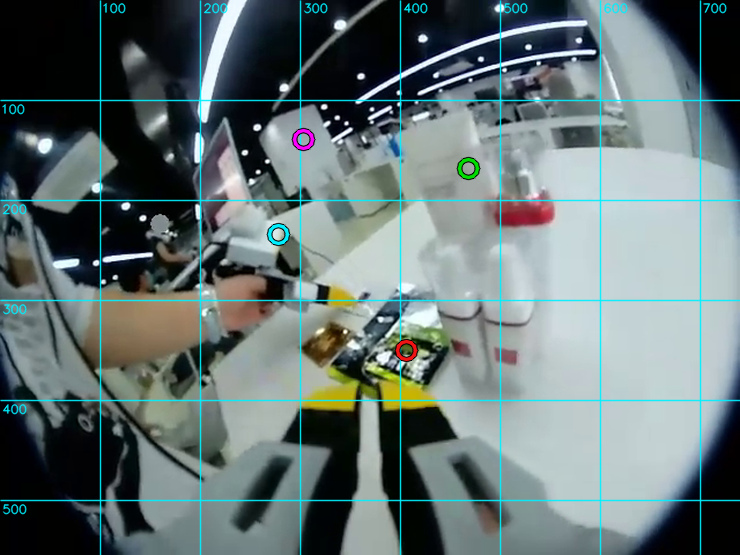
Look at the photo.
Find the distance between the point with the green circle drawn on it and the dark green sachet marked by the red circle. 18.1 cm.
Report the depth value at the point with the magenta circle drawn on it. 361.0 cm.
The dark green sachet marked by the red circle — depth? 23.7 cm.
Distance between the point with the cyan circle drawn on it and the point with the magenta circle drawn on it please 418.1 cm.
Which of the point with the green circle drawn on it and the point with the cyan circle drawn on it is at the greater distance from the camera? The point with the cyan circle drawn on it.
